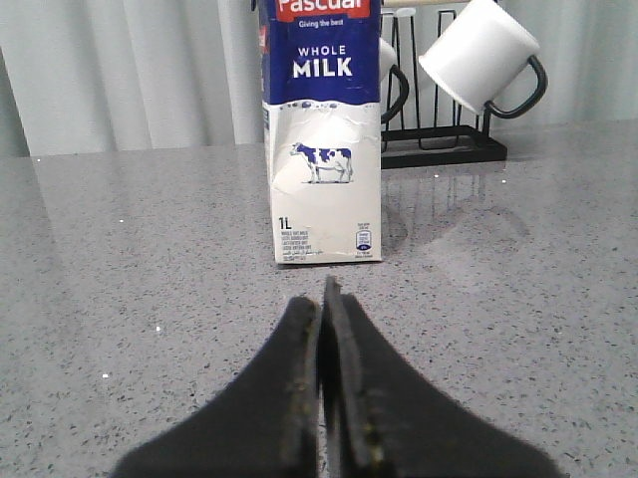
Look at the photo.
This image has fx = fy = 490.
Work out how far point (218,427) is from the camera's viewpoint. ~0.061 m
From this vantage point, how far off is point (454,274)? ~0.325 m
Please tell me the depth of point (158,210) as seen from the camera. ~0.472 m
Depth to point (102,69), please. ~0.679 m
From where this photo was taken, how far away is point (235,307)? ~0.301 m
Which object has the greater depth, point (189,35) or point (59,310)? point (189,35)
